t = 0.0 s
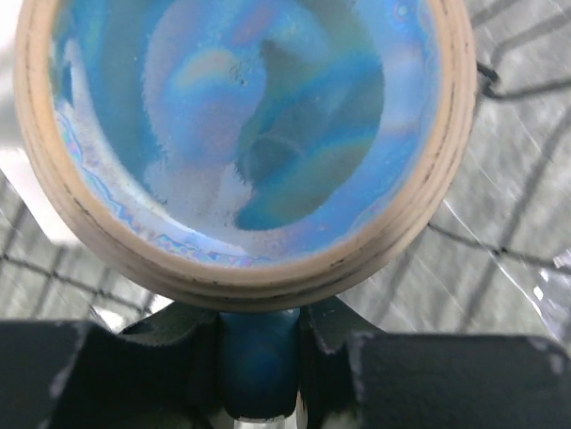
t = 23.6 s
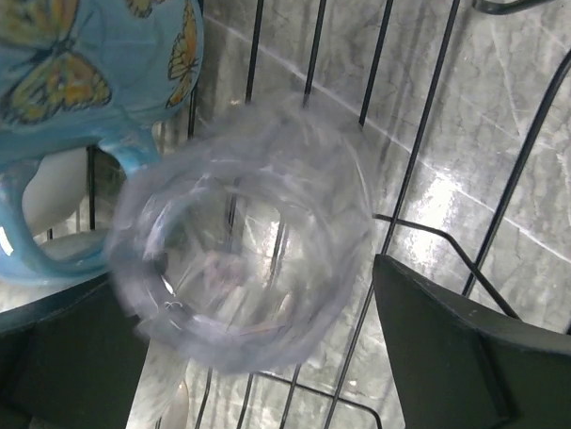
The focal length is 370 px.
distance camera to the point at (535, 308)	20.8 centimeters.
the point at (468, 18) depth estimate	16.6 centimeters.
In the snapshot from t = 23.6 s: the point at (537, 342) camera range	6.4 centimeters.
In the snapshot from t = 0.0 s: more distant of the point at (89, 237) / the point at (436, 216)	The point at (436, 216).
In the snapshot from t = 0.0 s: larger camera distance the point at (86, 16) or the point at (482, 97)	The point at (482, 97).
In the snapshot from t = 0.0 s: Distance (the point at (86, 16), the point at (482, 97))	25.0 centimeters.
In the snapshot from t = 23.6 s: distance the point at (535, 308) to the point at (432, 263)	6.5 centimeters.
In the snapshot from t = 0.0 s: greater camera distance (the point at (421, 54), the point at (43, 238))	The point at (43, 238).
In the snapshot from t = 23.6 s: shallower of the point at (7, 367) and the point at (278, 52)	The point at (7, 367).
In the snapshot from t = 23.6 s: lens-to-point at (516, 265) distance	20.1 centimeters.
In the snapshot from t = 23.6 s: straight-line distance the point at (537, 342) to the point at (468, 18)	15.5 centimeters.
